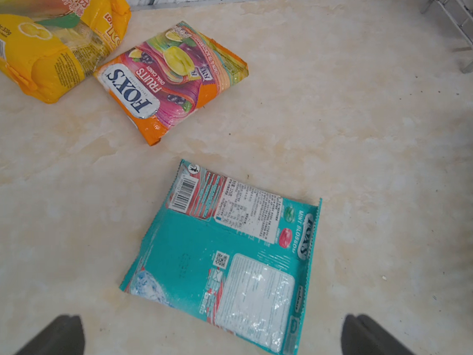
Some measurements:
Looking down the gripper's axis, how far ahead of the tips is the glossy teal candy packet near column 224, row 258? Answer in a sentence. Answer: Moving straight along its axis, the tool tip reaches the level of the glossy teal candy packet near column 224, row 258 after 13.3 cm.
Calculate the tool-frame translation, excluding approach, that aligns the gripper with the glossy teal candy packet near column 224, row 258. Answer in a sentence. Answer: To center the glossy teal candy packet near column 224, row 258 on the tool axis, the gripper moves 1.8 cm to the right and 10.3 cm down.
